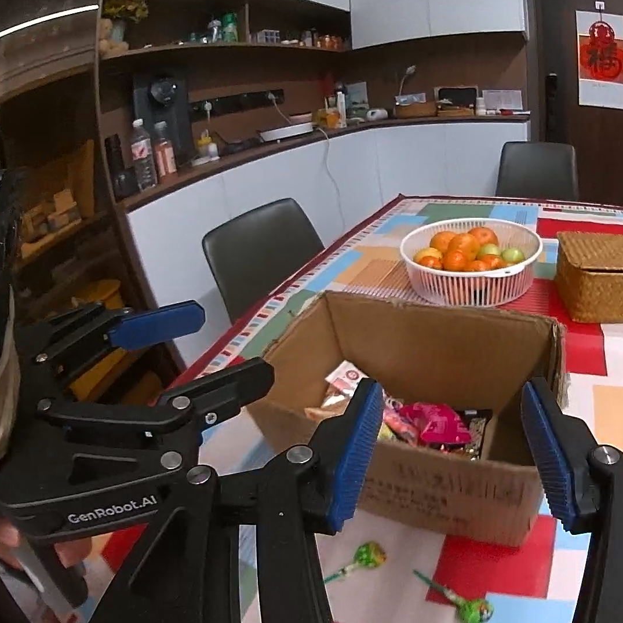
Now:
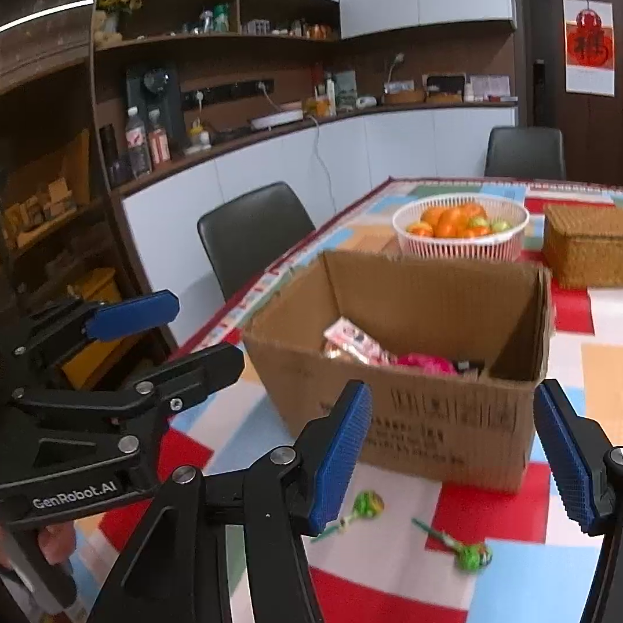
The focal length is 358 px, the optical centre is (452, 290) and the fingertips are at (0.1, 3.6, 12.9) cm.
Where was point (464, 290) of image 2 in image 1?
[472, 339]
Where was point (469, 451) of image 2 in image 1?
[473, 514]
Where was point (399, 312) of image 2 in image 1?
[404, 355]
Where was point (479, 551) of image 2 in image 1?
[480, 608]
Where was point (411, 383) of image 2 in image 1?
[413, 459]
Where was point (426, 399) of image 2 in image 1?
[429, 474]
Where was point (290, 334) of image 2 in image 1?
[289, 383]
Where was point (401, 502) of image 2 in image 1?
[403, 554]
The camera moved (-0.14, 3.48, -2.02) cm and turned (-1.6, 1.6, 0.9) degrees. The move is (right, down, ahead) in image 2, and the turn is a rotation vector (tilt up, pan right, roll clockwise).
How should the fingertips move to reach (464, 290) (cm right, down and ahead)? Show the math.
Same point in image 1: (472, 339)
Lens distortion: small
Corrected for the turn = (472, 339) rotated by (1.6, -1.6, -0.9) degrees = (463, 329)
Shift in y = 329 − 290 = 39 px
Pixels from centre = 329 − 290 = 39 px
Depth = (focal length × move down − pixels from centre × move ahead) ÷ shift = (358 × 3.48 − 39 × (-2.02)) ÷ 39 = (1245.84 − (-78.78)) ÷ 39 = 1324.62 ÷ 39 = 34.0 cm
Right of the camera = (x − centre x) × depth ÷ focal length = (464 − 452) × 34.0 ÷ 358 = 1.1 cm
Down from the camera = (y − centre y) × depth ÷ focal length = (290 − 290) × 34.0 ÷ 358 = 0.0 cm
From the fingertips = (right, down, depth) − fingertips = (1.1, 0.0, 34.0) − (0.1, 3.6, 12.9) = (1.0, -3.6, 21.1) cm
Between the fingers? no
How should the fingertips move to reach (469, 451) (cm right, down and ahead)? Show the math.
Same point in image 1: (473, 514)
Lens distortion: too large to triangulate
Depth by eye ≈ 24.0 cm
Right of the camera ≈ 1.2 cm
Down from the camera ≈ 11.6 cm
From the fingertips = (right, down, depth) − fingertips = (1.2, 11.6, 24.0) − (0.1, 3.6, 12.9) = (1.1, 8.0, 11.1) cm
Between the fingers? no
